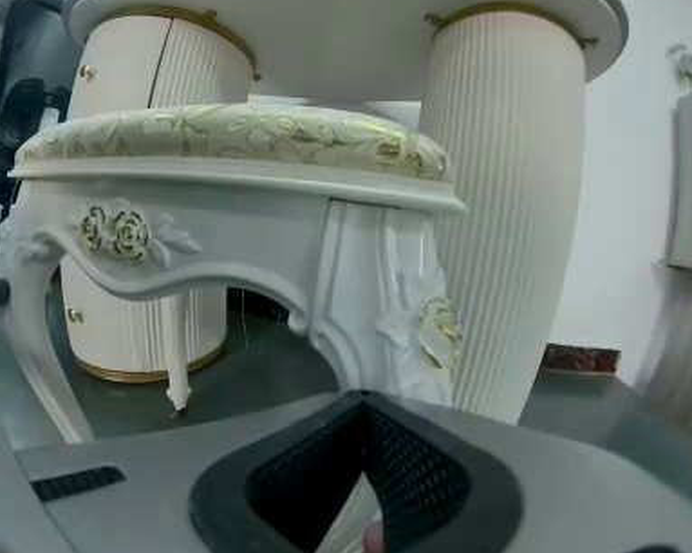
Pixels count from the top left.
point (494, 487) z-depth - 4.9cm.
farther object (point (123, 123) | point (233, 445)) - Point (123, 123).
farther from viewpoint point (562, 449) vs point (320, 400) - Point (320, 400).
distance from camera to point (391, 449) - 8.8cm.
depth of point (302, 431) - 8.2cm.
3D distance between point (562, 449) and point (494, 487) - 3.0cm.
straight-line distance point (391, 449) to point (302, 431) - 3.3cm.
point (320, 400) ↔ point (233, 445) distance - 4.0cm.
